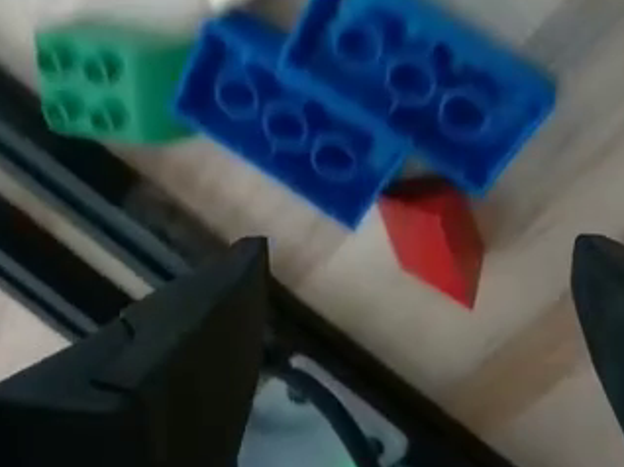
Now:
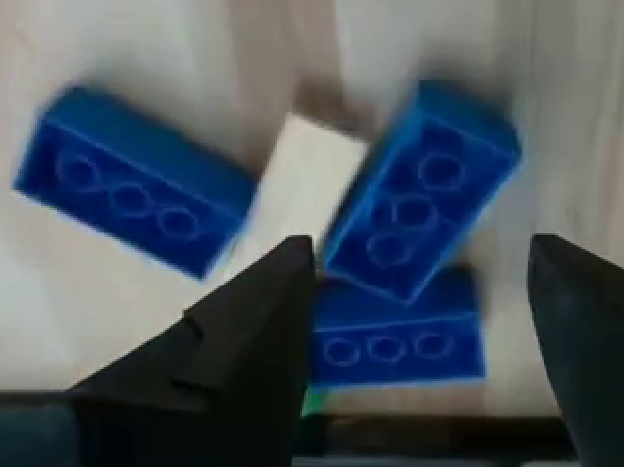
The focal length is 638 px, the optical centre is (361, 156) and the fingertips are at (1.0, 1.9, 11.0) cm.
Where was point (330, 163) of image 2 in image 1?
out of view
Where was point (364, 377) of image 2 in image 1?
[241, 146]
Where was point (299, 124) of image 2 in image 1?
out of view
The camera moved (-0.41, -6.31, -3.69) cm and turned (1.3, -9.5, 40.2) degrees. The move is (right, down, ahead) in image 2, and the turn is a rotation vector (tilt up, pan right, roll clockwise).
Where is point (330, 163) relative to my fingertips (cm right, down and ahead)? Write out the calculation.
Same point in image 1: out of view, so can't triangulate
Estimated depth ≈ 18.8 cm
Right of the camera = (x - centre x) · depth / focal length = (330 - 361) · 18.8 / 638 = -0.9 cm
Down from the camera = (y - centre y) · depth / focal length = (163 - 156) · 18.8 / 638 = 0.2 cm
From the fingertips = (right, down, depth) - fingertips = (-0.9, 0.2, 18.8) - (1.0, 1.9, 11.0) = (-1.9, -1.7, 7.8) cm
Would the fingertips close on that exact spot? no
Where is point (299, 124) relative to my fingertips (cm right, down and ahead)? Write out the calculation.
Same point in image 1: out of view, so can't triangulate
Estimated depth ≈ 18.3 cm
Right of the camera = (x - centre x) · depth / focal length = (299 - 361) · 18.3 / 638 = -1.8 cm
Down from the camera = (y - centre y) · depth / focal length = (124 - 156) · 18.3 / 638 = -0.9 cm
From the fingertips = (right, down, depth) - fingertips = (-1.8, -0.9, 18.3) - (1.0, 1.9, 11.0) = (-2.8, -2.8, 7.3) cm
Would the fingertips close on that exact spot? no
